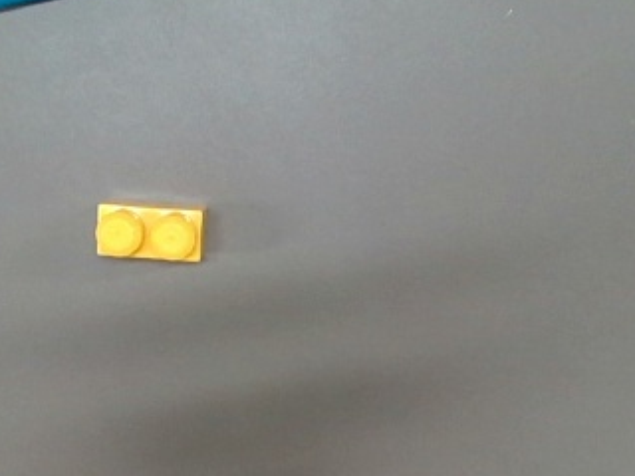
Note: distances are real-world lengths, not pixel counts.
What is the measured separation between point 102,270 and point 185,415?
113mm

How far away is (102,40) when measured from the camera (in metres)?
0.477

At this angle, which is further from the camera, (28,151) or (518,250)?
(518,250)

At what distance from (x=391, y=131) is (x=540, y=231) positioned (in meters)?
0.117

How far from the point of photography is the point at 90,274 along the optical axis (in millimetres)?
492

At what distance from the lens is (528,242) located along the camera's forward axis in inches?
20.35

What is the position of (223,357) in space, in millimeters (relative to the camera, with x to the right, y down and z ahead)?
(-63, 81, 507)

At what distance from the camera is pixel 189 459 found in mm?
512

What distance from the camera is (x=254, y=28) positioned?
48.5cm

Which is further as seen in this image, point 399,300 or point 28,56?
point 399,300

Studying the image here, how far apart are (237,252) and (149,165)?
3.08 inches

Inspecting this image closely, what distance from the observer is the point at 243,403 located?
0.511 meters

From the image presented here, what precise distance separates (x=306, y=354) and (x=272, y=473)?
8.9 centimetres

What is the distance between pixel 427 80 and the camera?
49.8cm

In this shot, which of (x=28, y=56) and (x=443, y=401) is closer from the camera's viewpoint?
(x=28, y=56)

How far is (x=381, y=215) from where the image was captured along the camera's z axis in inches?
19.90

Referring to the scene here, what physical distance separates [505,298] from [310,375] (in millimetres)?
138

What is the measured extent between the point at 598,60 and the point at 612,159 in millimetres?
62

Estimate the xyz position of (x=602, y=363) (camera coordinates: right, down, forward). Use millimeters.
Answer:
(192, 86, 532)

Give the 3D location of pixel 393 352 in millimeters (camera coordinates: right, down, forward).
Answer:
(50, 77, 517)

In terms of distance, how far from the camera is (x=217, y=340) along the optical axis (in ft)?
1.656
